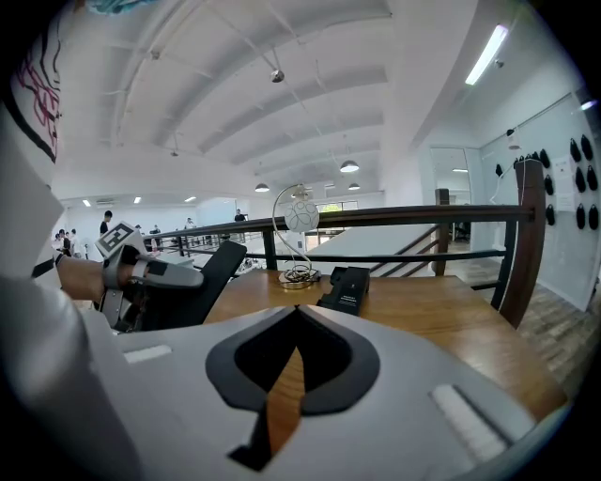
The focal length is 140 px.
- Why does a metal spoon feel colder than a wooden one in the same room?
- Metal conducts heat away from your hand faster than wood does.
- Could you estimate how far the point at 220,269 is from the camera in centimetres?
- 17.5 centimetres
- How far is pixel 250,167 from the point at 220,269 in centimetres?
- 656.5 centimetres
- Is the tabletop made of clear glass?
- No, it looks like brown wood.
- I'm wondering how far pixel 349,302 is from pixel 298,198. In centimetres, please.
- 40.2 centimetres
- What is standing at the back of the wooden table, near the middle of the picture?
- It's a small lamp-like ornament with a pale globe hanging from a curved metal stand.
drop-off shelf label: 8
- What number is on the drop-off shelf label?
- The drop-off shelf label is 8.
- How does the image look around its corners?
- Dark, with heavy fisheye vignetting.
